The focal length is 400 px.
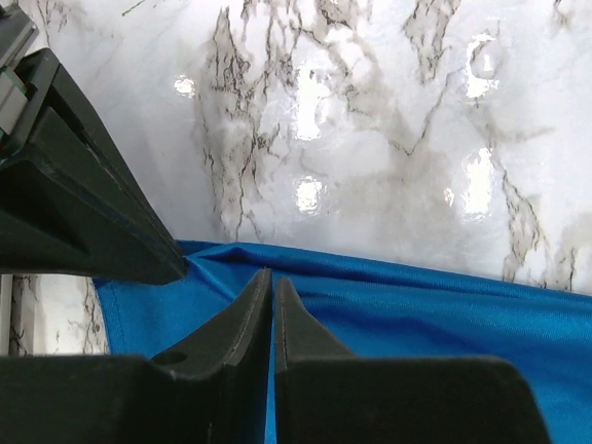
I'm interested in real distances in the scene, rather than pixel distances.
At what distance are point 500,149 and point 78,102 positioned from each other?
162 mm

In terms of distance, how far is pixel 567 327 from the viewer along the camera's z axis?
0.155m

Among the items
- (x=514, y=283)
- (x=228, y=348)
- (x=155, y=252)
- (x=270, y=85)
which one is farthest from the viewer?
(x=270, y=85)

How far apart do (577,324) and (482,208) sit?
0.186 feet

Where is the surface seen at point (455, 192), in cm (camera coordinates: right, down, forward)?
(6.8, -1.2, 17.3)

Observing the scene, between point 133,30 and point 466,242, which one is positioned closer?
point 466,242

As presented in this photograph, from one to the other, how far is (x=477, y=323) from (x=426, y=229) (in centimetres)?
4.3

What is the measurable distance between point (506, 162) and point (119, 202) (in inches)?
5.98

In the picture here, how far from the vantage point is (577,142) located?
0.167m

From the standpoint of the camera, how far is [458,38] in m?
0.176

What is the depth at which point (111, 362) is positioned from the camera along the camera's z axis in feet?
0.107

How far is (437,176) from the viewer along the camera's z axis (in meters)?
0.175

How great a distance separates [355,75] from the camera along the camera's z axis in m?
0.182

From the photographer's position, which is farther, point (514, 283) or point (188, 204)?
point (188, 204)

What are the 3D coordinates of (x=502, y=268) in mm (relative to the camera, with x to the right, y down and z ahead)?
(86, 20, 169)

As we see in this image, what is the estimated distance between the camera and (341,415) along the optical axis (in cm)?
3.0

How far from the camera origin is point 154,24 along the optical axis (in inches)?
7.82

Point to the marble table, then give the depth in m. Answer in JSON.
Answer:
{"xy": [368, 119], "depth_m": 0.180}
